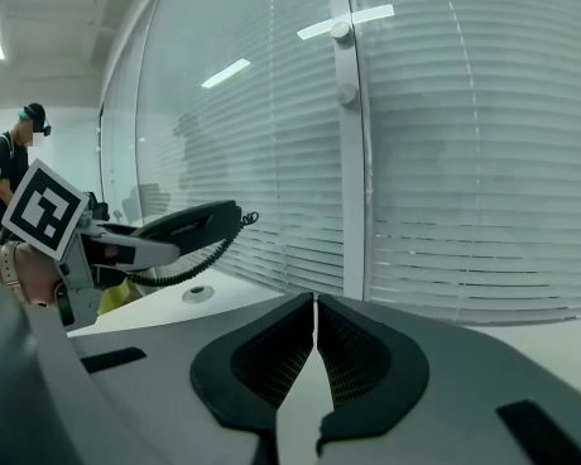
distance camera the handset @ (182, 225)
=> Roughly 24.2 cm.
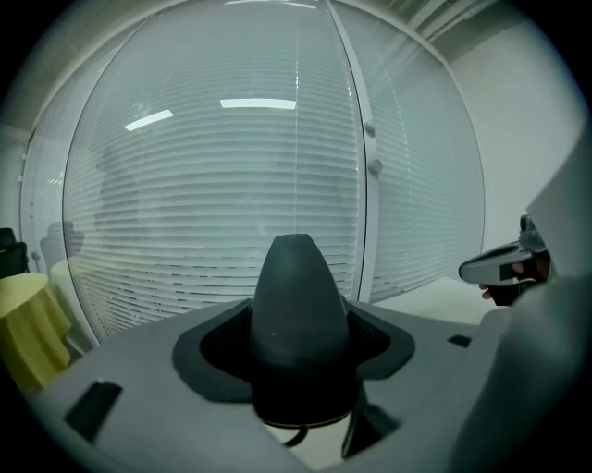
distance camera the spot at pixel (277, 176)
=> Roughly 26.0 cm.
